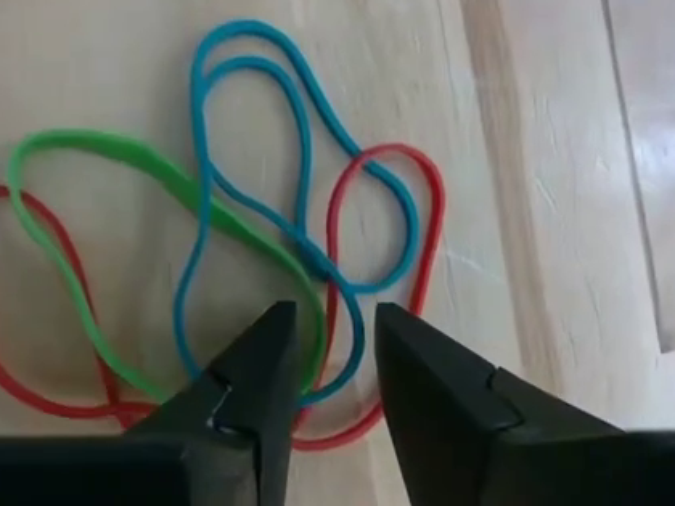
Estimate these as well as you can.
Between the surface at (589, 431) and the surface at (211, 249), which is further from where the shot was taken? The surface at (211, 249).
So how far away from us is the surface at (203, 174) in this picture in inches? 4.2 inches.
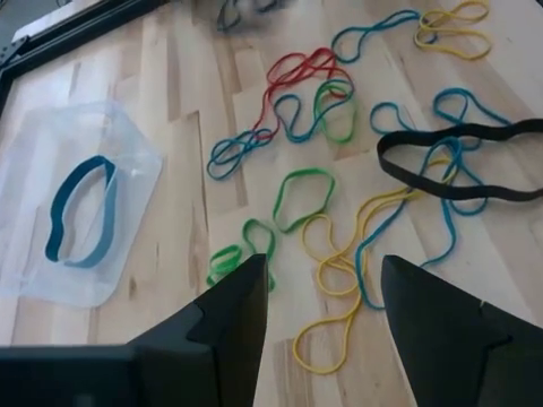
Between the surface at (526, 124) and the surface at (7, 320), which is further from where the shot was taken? The surface at (7, 320).
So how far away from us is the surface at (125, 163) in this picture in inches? 17.6 inches.
